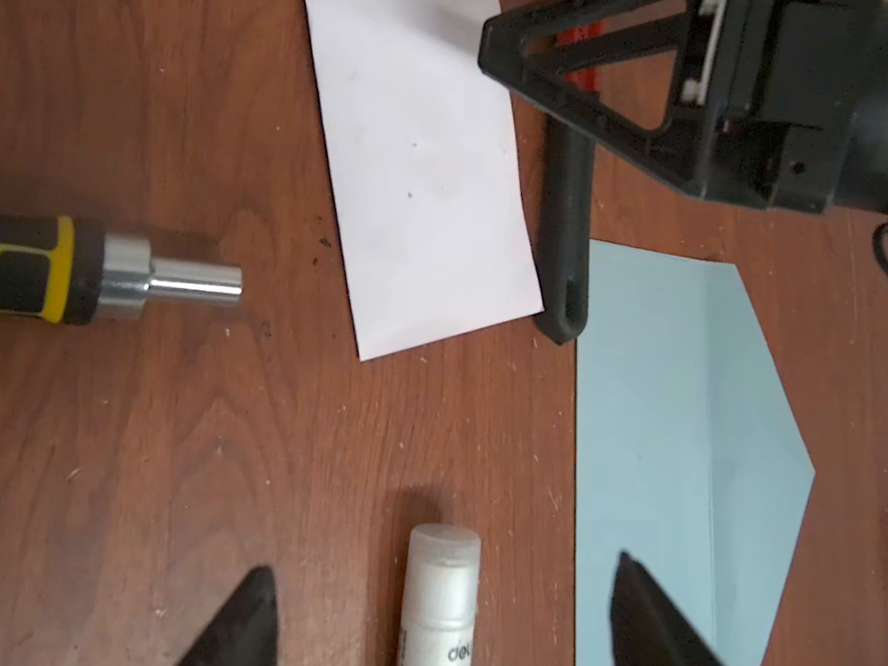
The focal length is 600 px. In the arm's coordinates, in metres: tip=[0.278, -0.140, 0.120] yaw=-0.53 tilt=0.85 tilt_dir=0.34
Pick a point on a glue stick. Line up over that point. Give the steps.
Glue stick: pixel (442, 567)
Spot straight below the gripper: (223, 479)
Gap right in the picture ≈ 0.068 m
Gap up in the picture ≈ -0.032 m
Picture right, in the arm's axes = (cos(yaw), sin(yaw)) = (cos(-0.53), sin(-0.53)) = (0.863, -0.506)
Picture up, in the arm's axes = (-sin(yaw), cos(yaw)) = (0.506, 0.863)
Move = gap right · picture right + gap up · picture up = 0.068 · (0.863, -0.506) + (-0.032) · (0.506, 0.863) = (0.042, -0.062) m
Goal = tip + move = (0.278, -0.140) + (0.042, -0.062) = (0.320, -0.202) m
Distance to move = √(0.042² + (-0.062)²) = 0.075 m
Lined up before moving (within 0.02 m)? 0.075 ≥ 0.02, so no
